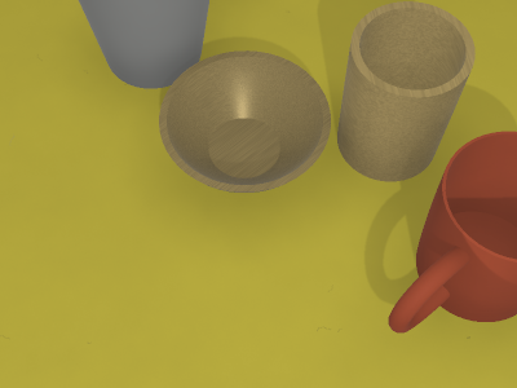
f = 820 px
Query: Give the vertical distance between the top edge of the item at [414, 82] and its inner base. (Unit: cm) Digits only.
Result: 7.9
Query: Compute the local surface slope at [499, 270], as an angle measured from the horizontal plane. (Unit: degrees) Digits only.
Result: 90
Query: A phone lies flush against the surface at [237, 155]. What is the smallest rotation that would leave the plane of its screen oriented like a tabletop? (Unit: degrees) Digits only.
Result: 0
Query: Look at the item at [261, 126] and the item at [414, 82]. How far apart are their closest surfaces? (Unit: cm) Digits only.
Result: 0.7
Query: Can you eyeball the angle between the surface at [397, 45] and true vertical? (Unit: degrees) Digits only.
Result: 1
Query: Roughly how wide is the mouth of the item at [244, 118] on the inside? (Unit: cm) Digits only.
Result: 8.7
